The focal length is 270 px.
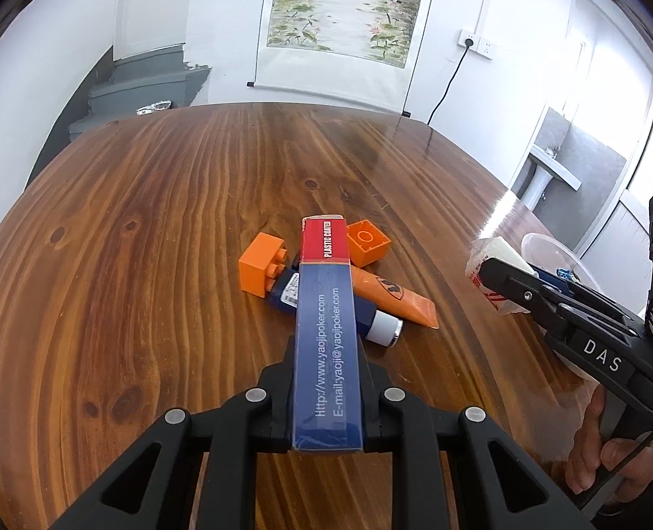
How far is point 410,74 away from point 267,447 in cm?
128.5

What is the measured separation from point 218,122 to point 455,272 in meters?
0.48

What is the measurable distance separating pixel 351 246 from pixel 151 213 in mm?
203

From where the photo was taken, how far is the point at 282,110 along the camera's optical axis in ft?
1.72

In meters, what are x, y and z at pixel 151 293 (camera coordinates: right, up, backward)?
(-0.130, -0.020, -0.168)

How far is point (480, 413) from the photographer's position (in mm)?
61

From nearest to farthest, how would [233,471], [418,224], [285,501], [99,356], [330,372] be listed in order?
[233,471] < [330,372] < [285,501] < [99,356] < [418,224]

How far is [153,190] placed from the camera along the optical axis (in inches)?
10.03

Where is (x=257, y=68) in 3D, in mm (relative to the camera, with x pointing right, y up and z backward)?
(-326, 962, -1021)

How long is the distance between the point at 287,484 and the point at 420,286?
0.598 ft

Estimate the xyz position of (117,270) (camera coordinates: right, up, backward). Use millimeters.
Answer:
(-175, -2, -175)

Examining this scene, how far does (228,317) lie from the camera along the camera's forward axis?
0.558 feet

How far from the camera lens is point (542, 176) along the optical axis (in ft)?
5.03

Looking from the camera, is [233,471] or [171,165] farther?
[171,165]

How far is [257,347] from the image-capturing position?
0.522 feet

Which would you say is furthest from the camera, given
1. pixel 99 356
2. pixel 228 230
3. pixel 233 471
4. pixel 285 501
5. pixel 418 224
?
pixel 418 224

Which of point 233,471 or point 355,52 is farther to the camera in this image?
point 355,52

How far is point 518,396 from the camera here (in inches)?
6.20

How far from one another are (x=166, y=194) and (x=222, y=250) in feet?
0.40

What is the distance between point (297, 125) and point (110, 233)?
38.0 centimetres

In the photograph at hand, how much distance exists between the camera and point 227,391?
13.6 cm

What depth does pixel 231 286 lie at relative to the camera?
18.7 cm

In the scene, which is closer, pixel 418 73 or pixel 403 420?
pixel 403 420
